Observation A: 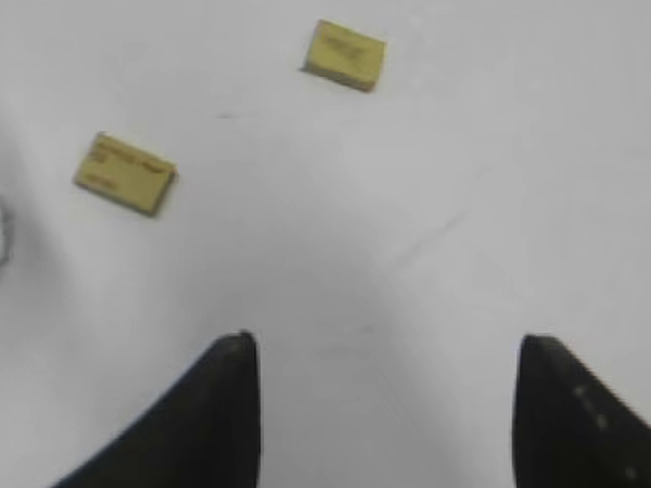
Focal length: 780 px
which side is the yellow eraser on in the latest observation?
Left.
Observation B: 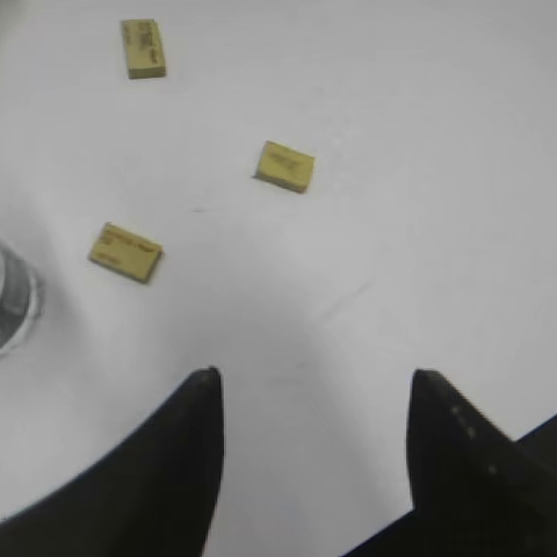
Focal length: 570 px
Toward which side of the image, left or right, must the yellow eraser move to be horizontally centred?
Right.
